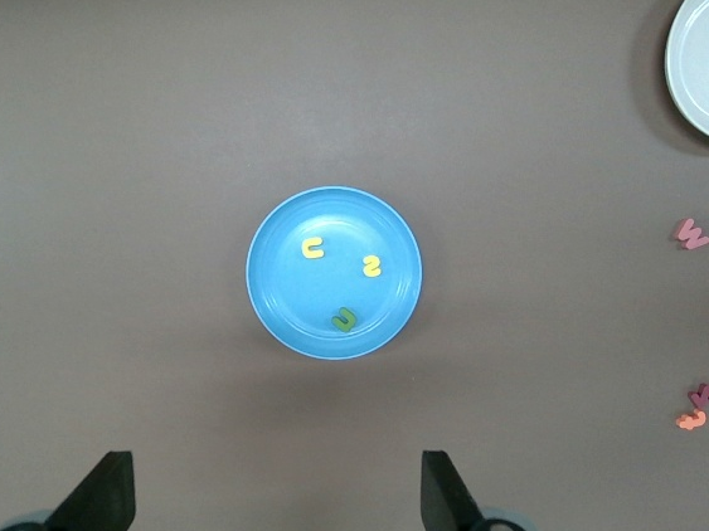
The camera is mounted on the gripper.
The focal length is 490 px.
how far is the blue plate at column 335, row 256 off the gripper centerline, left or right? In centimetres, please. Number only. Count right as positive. 3.9
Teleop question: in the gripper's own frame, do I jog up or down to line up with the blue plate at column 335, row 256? up
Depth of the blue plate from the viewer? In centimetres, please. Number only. 56.7
